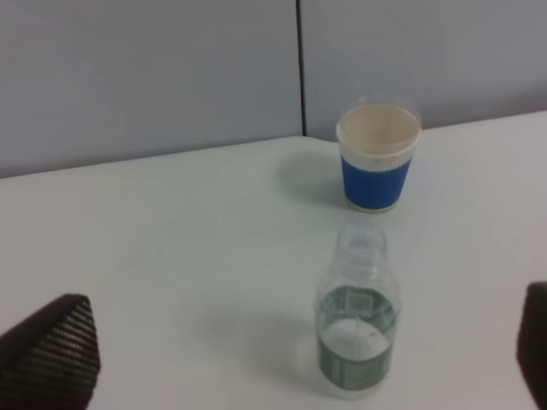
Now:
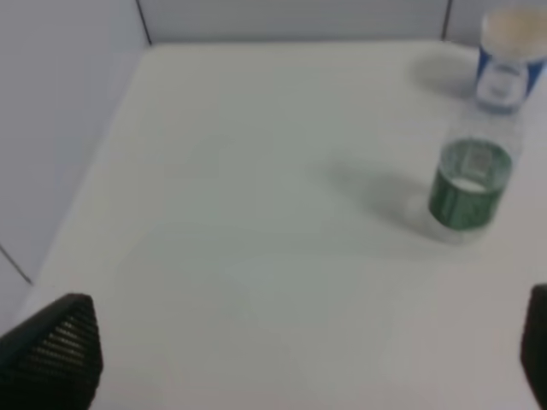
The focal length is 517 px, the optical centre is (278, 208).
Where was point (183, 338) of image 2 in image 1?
out of view
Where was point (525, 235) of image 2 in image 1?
[424, 372]
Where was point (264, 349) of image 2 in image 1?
out of view
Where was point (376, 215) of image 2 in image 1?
[262, 377]
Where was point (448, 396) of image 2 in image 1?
out of view
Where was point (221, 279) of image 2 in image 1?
out of view
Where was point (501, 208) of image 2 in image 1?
[394, 340]
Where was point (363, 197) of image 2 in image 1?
[244, 353]
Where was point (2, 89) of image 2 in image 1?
out of view
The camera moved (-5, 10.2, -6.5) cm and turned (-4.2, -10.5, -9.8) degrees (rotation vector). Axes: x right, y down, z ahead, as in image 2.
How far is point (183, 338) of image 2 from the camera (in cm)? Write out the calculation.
In image 1: out of view, so can't triangulate
Depth by eye ≈ 41.6 cm
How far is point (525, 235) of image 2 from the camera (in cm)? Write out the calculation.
In image 1: (424, 372)
Lens distortion: small
Corrected for the turn = (424, 372) rotated by (4.2, 10.5, 9.8) degrees = (499, 372)
Parallax in y = 372 − 235 = 137 px
Pixels from centre = 372 − 208 = 164 px
Depth = (focal length × move down − pixels from centre × move ahead) ÷ parallax = (517 × 10.2 − 164 × (-6.5)) ÷ 137 = (5273.4 − (-1066)) ÷ 137 = 6339.4 ÷ 137 = 46.3 cm
